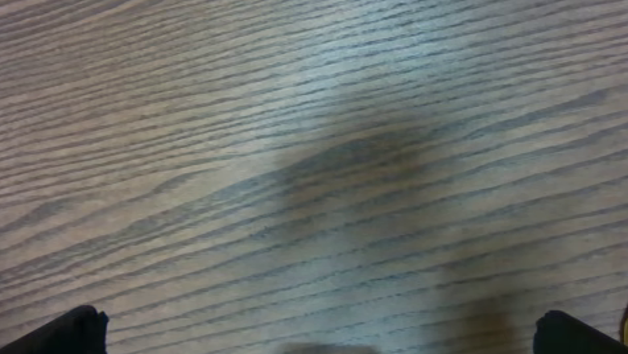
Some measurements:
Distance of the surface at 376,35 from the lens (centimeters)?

19 centimeters

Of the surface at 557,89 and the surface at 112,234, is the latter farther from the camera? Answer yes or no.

yes

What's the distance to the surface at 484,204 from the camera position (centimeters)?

19 centimeters

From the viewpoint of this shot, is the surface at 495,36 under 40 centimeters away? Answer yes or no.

yes

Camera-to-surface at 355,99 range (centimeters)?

19 centimeters

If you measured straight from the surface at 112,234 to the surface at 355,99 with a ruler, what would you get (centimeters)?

14 centimeters

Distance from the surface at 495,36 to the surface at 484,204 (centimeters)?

7 centimeters

